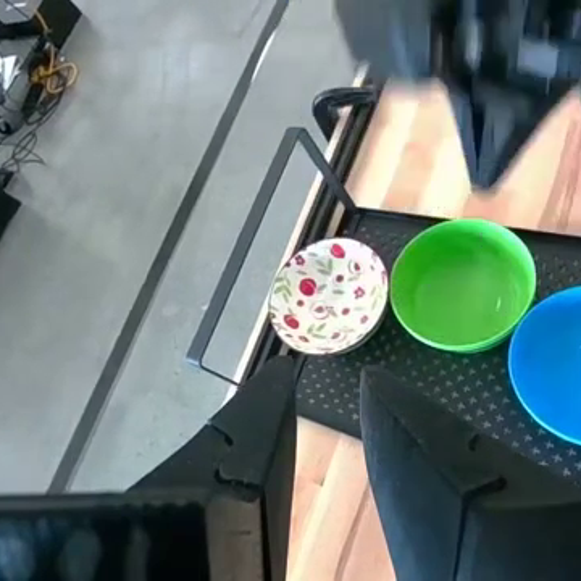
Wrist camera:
> Going by the photo, to move the floral mini bowl located at (x=328, y=292) to where the green bowl located at (x=463, y=276) is, would you go right or left?
Right.
> Will moving the gripper forward by 30 centimetres undershoot the floral mini bowl located at (x=328, y=292) at the fingertips? (yes/no)
Yes.
